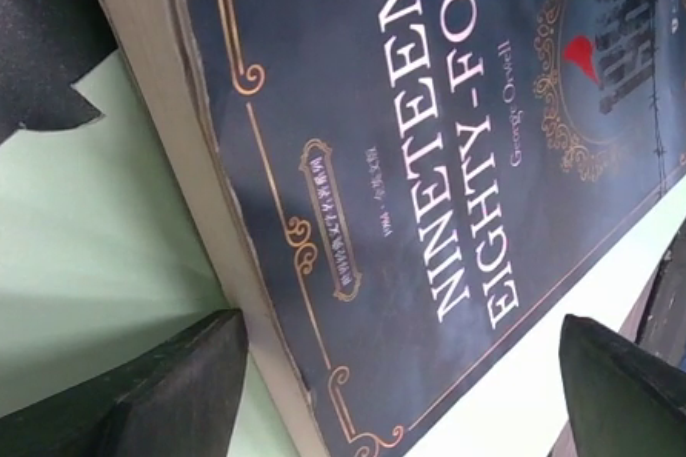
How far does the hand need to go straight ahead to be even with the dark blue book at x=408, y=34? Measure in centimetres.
4.2 centimetres or so.
